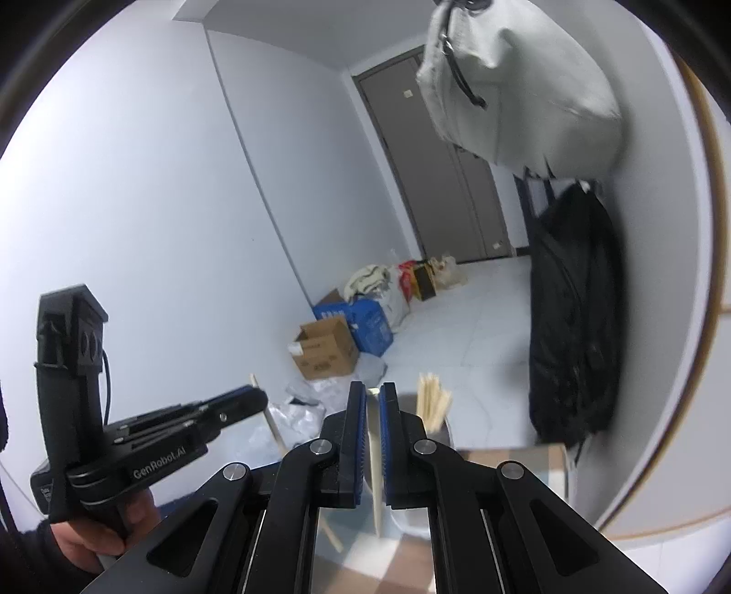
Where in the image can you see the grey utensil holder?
[446,437]

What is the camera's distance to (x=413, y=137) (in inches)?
80.29

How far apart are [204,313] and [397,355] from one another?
985mm

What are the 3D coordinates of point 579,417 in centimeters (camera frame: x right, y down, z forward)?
(32.9, 15.9, 34.2)

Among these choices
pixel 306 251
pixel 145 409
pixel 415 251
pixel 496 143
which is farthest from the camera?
pixel 415 251

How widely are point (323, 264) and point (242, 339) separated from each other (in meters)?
0.69

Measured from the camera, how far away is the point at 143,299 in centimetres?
77.9

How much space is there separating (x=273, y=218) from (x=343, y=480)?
4.817 ft

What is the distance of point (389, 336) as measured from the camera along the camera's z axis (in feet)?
5.31

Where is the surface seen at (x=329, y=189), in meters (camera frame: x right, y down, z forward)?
(-0.289, -0.843, 1.709)

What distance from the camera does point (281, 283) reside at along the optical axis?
52.99 inches

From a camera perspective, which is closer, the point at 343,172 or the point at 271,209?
the point at 271,209

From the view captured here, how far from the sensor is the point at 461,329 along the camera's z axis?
1.50m

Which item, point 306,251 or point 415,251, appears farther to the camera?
point 415,251

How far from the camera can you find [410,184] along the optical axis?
2.30m

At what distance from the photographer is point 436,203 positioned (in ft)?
7.51

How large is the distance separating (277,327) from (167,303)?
55.2 centimetres

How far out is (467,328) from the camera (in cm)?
148.8
